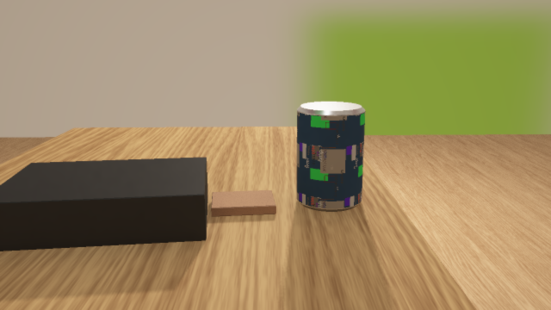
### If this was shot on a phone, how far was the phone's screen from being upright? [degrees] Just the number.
14

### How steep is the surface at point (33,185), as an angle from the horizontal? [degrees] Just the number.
0

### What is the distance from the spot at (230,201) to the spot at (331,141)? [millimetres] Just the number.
127

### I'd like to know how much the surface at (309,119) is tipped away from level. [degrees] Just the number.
90

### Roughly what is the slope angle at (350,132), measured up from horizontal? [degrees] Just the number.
90

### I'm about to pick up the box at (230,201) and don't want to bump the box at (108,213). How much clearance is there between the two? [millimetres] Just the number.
4

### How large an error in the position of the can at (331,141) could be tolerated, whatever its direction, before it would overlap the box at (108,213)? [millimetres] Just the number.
100

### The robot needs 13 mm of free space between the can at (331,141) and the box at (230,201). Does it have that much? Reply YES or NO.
YES.

